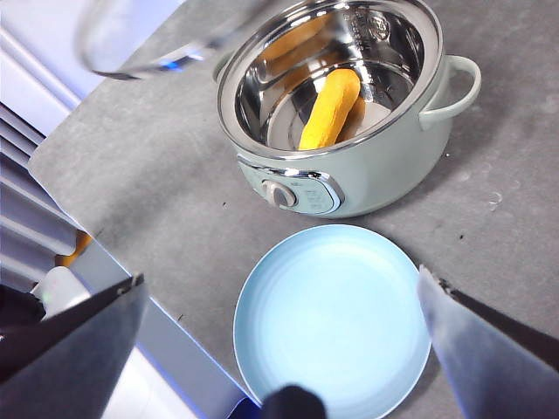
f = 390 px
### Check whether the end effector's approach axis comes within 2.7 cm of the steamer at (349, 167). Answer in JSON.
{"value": false}

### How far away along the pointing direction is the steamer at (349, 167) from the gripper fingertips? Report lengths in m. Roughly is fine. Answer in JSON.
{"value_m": 0.23}

